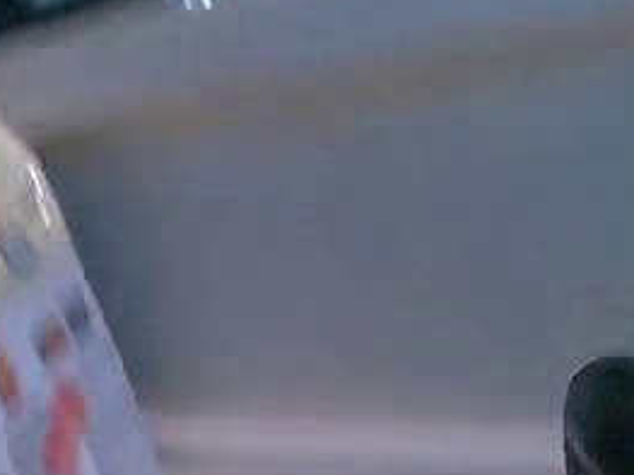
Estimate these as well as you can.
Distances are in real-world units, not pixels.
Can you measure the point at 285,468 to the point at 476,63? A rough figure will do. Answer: Looks like 213 mm.
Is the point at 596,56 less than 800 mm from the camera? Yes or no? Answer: yes
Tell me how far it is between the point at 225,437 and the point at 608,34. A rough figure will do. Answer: Looks like 258 mm.
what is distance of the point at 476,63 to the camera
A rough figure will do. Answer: Approximately 353 mm.
